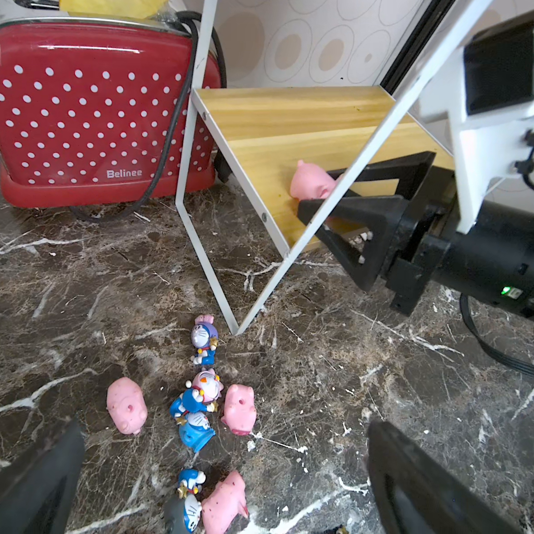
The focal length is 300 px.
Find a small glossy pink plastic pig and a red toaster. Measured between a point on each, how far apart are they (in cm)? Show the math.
Small glossy pink plastic pig: at (239, 408), depth ≈ 29.0 cm
Red toaster: at (79, 82), depth ≈ 28.0 cm
Difference across the image ≈ 32.8 cm
Depth difference = 29.0 - 28.0 = 1.0 cm
Straight-line distance = sqrt(difference across the image^2 + depth difference^2) = sqrt(32.8^2 + 1.0^2) = 32.8 cm
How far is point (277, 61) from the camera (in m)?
0.59
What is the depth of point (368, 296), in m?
0.44
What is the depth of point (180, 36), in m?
0.29
